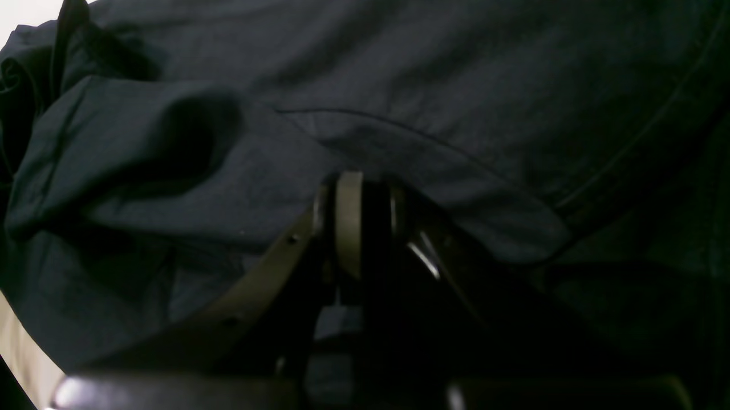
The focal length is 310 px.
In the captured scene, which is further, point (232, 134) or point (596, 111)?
point (232, 134)

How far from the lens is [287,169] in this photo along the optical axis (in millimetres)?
125

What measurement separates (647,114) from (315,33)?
4.60 inches

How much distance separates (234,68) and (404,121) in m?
0.087

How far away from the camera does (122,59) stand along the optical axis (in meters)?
0.168

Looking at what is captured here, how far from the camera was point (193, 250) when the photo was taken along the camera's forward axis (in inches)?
5.44

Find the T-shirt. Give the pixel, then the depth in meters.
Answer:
(400, 86), 0.113 meters

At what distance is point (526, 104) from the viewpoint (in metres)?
0.100

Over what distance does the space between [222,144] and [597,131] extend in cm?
14.0

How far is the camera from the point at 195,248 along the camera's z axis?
0.136 m

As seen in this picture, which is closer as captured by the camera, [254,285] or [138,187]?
[254,285]

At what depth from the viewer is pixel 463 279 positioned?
0.209ft

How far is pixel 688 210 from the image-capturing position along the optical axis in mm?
87

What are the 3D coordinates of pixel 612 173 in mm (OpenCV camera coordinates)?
(72, -9, 91)

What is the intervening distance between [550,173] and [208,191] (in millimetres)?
130

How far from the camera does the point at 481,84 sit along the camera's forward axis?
107 millimetres

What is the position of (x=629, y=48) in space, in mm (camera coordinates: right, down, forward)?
(80, -47, 93)

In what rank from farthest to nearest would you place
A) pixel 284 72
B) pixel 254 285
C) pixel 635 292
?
pixel 284 72
pixel 635 292
pixel 254 285
